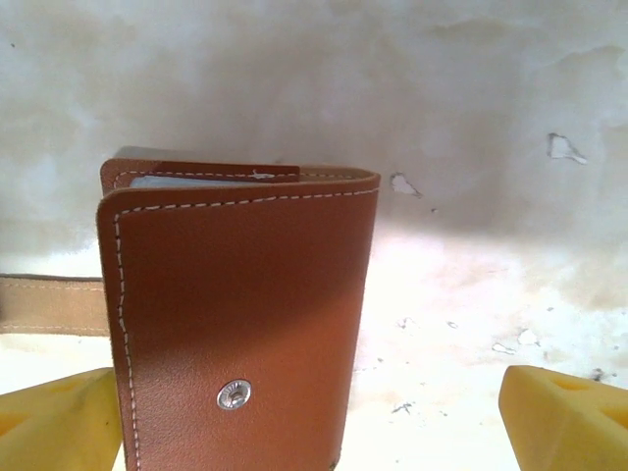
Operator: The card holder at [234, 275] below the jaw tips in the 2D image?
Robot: No
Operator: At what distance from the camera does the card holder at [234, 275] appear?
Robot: 3.3 in
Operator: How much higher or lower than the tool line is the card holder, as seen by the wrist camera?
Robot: Up: 1.1 in
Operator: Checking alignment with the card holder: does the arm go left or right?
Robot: Left
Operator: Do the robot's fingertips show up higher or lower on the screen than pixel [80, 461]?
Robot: Higher
